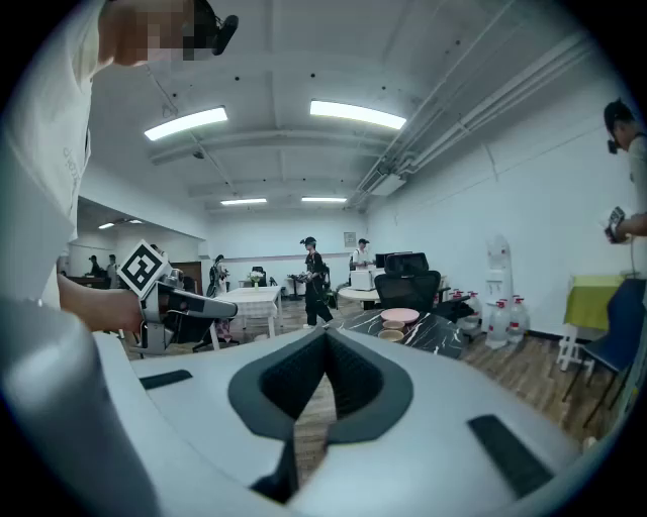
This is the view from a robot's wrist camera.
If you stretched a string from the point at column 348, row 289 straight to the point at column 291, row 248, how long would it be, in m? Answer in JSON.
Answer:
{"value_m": 3.46}
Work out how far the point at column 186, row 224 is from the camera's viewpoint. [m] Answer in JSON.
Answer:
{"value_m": 3.42}
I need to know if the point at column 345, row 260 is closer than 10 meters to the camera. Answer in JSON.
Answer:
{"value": true}
